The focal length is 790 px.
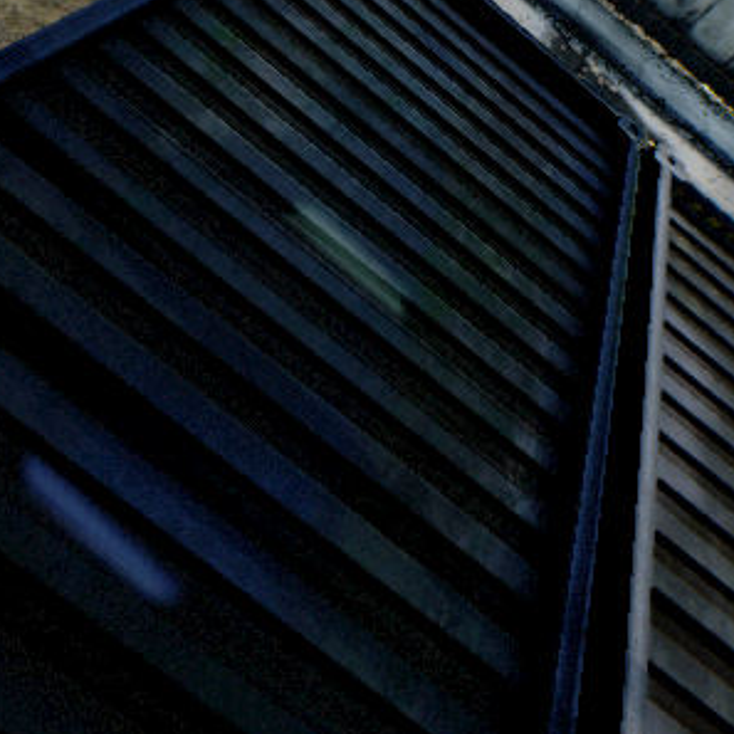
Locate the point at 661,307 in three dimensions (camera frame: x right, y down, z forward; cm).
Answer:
(140, -29, 418)

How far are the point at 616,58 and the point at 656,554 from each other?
667 inches

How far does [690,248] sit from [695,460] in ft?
6.29

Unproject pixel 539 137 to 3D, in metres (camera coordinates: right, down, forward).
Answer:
(0.95, -1.33, 4.82)

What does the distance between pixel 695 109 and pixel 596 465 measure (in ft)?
60.3

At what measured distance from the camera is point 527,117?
4.95 m

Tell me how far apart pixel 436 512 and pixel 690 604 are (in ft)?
3.87

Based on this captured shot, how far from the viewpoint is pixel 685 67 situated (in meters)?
20.4

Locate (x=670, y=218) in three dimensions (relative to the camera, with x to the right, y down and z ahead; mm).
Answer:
(1831, -924, 5310)

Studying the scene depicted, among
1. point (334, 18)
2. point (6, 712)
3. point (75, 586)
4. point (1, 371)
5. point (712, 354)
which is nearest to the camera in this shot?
point (6, 712)

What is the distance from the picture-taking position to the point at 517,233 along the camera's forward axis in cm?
398

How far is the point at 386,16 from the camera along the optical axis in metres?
4.55

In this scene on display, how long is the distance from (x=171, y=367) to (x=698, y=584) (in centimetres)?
224

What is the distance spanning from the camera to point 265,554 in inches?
81.9

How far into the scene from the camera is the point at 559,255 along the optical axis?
415 centimetres

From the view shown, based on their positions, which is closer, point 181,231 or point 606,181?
point 181,231

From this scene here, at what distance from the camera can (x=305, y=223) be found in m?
3.02

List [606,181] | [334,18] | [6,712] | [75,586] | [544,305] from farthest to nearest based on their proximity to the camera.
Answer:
[606,181] > [334,18] > [544,305] > [75,586] > [6,712]

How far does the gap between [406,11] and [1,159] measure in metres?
3.21

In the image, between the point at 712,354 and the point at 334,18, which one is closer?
the point at 334,18

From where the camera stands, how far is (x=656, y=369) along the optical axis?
377 centimetres

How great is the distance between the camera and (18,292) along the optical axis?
6.68 ft

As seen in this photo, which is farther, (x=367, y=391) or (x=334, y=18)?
(x=334, y=18)
